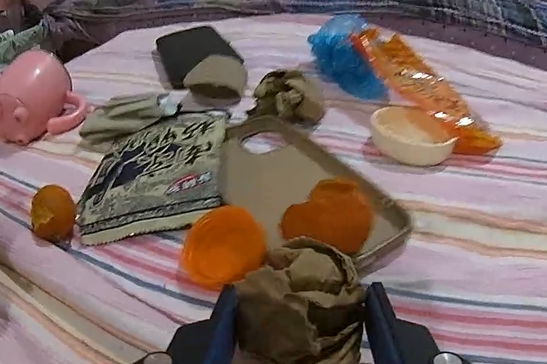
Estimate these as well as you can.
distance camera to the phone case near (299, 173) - 23.3 centimetres.
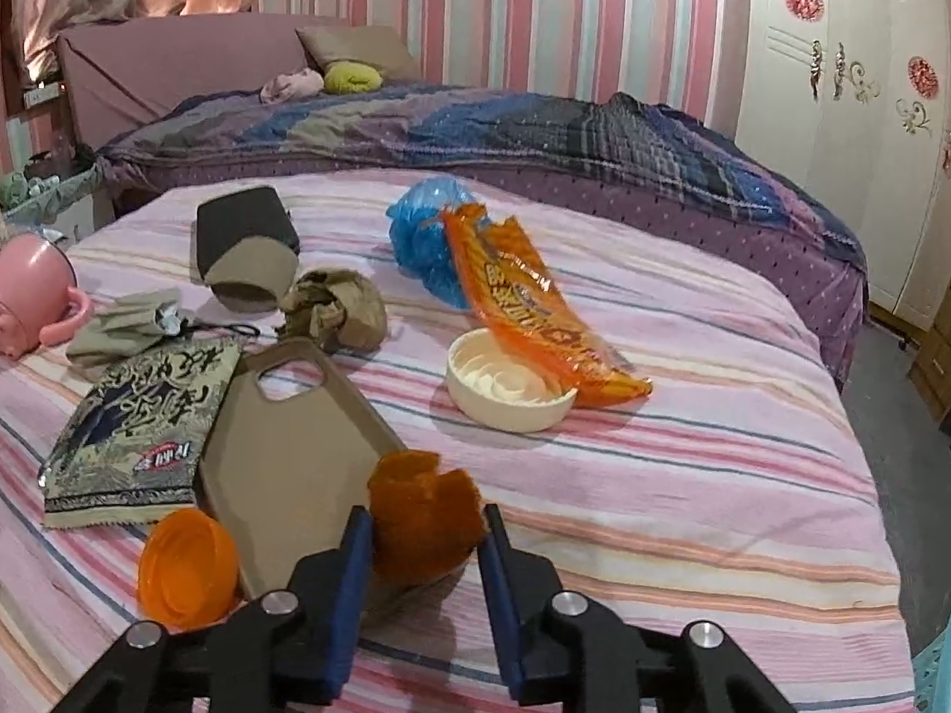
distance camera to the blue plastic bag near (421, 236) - 26.3 centimetres.
